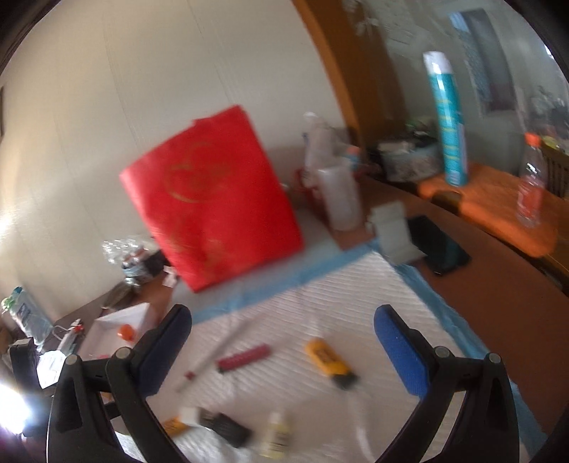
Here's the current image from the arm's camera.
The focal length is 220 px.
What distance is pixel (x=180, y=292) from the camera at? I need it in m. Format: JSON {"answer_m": 0.472}
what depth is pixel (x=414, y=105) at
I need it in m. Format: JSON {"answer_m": 0.651}
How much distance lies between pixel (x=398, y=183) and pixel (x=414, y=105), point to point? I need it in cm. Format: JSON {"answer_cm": 45.7}
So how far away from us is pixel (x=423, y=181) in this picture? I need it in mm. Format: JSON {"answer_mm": 484}
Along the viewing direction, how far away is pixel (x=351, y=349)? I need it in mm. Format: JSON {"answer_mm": 224}
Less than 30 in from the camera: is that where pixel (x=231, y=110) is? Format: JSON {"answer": true}
